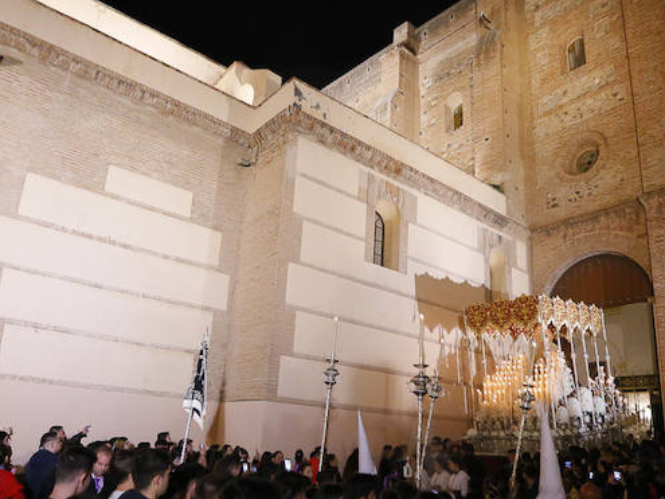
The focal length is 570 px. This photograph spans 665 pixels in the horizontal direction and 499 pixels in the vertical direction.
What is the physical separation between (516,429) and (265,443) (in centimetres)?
594

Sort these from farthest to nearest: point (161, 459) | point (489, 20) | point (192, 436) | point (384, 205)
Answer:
1. point (489, 20)
2. point (384, 205)
3. point (192, 436)
4. point (161, 459)

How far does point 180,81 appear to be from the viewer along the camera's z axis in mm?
14260

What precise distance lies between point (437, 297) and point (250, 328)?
230 inches

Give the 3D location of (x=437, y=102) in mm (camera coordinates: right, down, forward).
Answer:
(4326, -5944, 23921)

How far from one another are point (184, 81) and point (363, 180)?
4.96 meters

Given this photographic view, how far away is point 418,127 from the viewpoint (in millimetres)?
24524

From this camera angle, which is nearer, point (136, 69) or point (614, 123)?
point (136, 69)

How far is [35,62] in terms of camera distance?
12412 mm

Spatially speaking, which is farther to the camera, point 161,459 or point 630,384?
point 630,384

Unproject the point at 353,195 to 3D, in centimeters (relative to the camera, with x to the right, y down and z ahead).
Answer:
(57, -134, 1479)

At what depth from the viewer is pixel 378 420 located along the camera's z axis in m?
13.3

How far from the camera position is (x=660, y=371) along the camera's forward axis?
48.0 feet

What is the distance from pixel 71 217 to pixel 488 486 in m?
9.33

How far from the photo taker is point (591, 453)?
9895 millimetres

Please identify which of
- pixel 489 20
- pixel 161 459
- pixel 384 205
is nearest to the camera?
pixel 161 459

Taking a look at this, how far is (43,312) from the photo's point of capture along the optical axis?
11.0m

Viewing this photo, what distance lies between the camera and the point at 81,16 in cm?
1650

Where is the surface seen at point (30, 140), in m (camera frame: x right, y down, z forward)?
(-5.93, -2.11, 11.79)

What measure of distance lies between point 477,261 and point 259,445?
9.38 metres

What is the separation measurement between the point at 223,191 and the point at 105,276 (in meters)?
3.67

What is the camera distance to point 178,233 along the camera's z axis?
13.1 m
